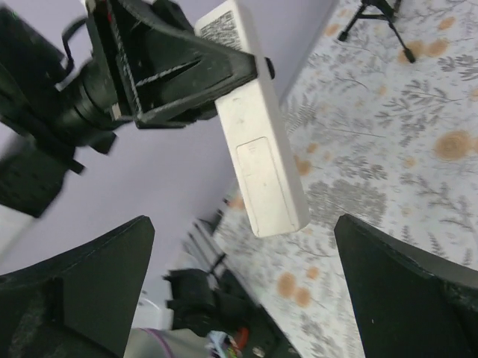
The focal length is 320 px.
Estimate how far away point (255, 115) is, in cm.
19.7
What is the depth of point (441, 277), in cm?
7.6
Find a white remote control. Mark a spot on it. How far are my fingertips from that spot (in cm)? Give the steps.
Where the fingertips would meet: pixel (244, 222), depth ≈ 14.9 cm
White remote control: pixel (274, 198), depth ≈ 19.8 cm
Forward = object depth − fingertip depth = 19.8 − 14.9 = 4.9 cm
Right of the fingertips ≈ 1.8 cm
Down from the fingertips ≈ -0.9 cm
Total distance = √(forward² + right² + down²) = √(4.9² + 1.8² + (-0.9)²) = 5.3 cm
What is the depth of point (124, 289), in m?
0.12
